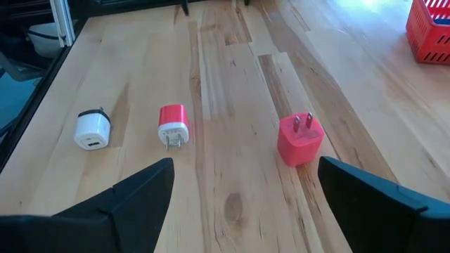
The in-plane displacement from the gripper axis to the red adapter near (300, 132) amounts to 0.053 m right and 0.021 m down.
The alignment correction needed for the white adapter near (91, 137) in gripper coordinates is 0.159 m left and 0.041 m down.
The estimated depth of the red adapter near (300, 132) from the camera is 0.204 m.
